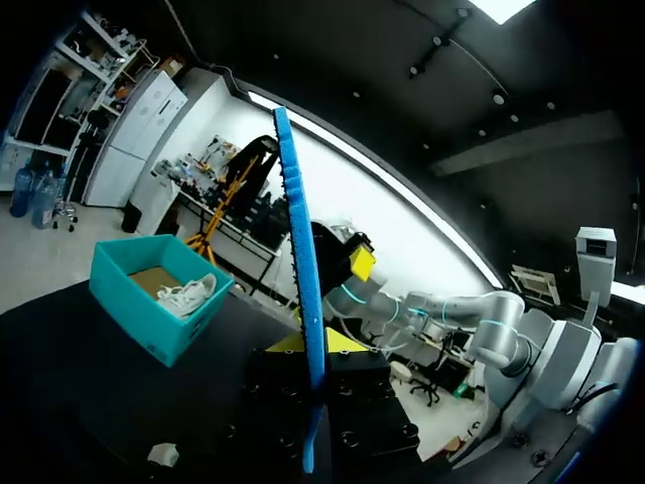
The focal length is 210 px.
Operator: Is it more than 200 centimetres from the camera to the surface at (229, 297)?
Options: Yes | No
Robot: No
